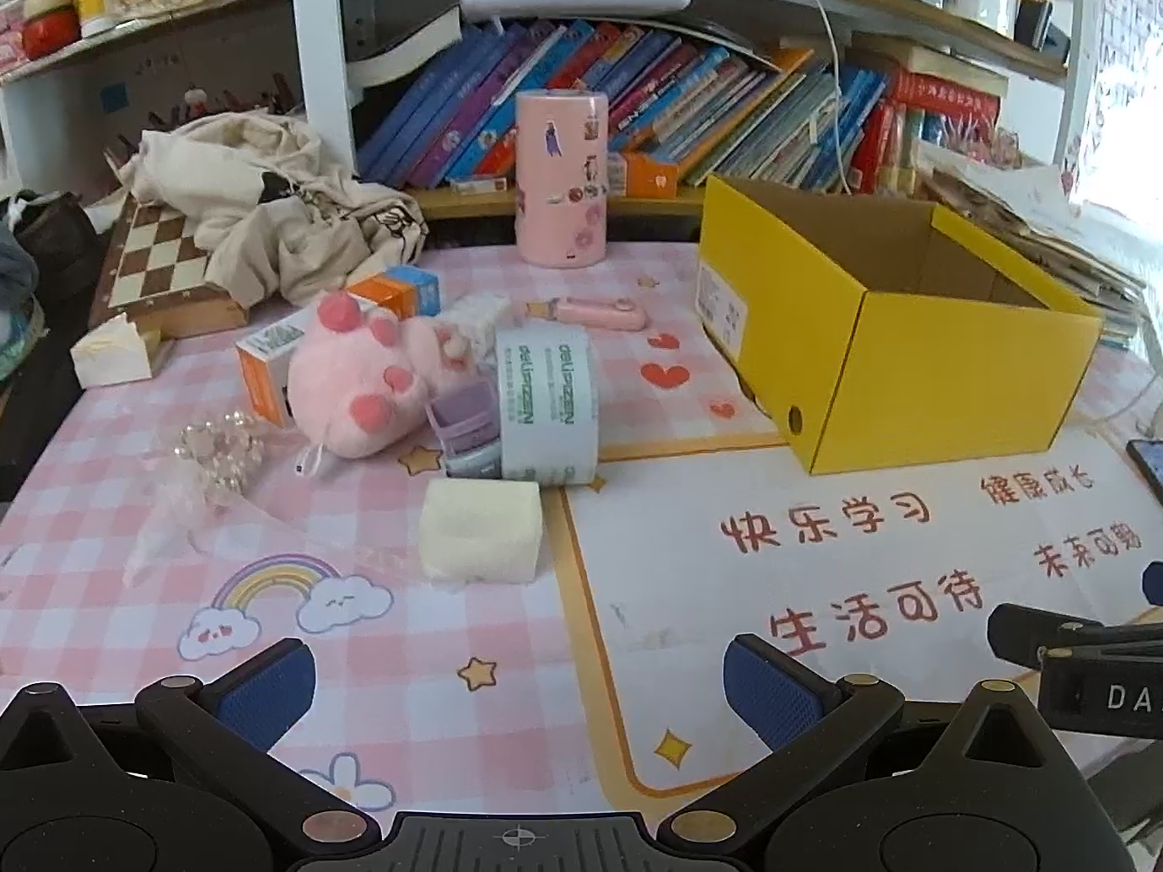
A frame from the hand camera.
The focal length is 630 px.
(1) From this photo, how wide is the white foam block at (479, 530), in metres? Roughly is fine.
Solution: Approx. 0.05 metres
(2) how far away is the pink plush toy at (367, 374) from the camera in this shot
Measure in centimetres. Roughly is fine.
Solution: Approx. 32 centimetres
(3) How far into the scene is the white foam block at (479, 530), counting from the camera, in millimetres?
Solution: Approx. 279 millimetres
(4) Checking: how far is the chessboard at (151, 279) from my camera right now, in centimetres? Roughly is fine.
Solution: Approx. 46 centimetres
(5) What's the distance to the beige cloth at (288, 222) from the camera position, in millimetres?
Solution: Approx. 476 millimetres
